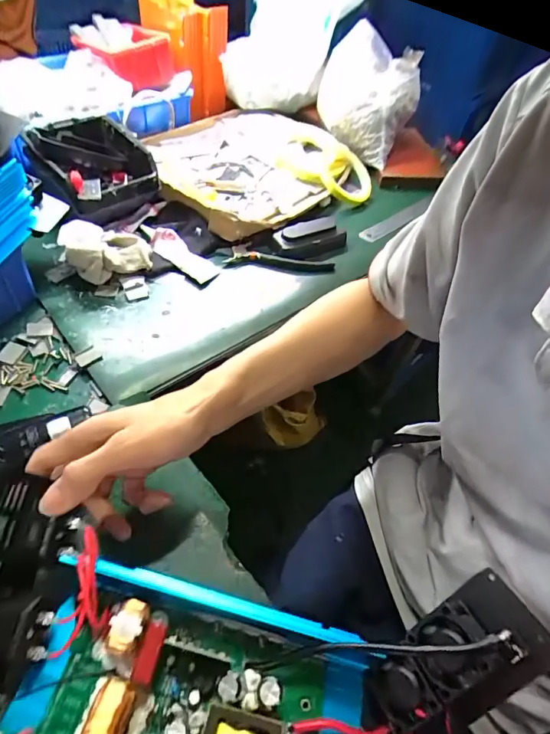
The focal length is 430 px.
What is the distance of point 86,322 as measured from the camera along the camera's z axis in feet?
1.515

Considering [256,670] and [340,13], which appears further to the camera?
[340,13]

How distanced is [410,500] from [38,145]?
1.876ft

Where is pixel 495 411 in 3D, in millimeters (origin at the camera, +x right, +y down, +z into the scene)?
(166, 34, 325)

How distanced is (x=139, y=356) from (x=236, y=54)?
52.1 centimetres

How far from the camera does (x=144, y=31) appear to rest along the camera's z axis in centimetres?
58.5

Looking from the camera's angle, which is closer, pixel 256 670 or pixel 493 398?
pixel 256 670

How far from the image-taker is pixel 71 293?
49.2 centimetres

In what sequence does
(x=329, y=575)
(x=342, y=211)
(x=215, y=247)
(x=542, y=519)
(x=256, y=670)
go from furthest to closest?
(x=342, y=211) → (x=215, y=247) → (x=329, y=575) → (x=542, y=519) → (x=256, y=670)

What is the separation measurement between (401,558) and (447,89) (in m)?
0.665

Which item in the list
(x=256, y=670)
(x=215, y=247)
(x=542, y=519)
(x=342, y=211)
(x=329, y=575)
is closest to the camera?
(x=256, y=670)

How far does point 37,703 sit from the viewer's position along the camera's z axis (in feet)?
0.876

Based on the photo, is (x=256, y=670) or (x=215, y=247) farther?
(x=215, y=247)

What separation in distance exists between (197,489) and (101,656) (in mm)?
135

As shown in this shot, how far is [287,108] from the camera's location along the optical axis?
0.733 meters

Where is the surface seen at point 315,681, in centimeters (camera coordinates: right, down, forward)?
(2.7, 20.7, 28.5)

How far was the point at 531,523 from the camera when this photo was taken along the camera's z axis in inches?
12.70

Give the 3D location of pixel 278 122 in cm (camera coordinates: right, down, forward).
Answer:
(0.6, -39.3, 69.4)

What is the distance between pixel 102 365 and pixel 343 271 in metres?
0.315

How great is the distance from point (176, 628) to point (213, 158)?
610 mm

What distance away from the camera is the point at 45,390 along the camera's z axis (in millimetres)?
417

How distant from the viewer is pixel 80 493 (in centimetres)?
27.1

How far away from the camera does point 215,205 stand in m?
0.585
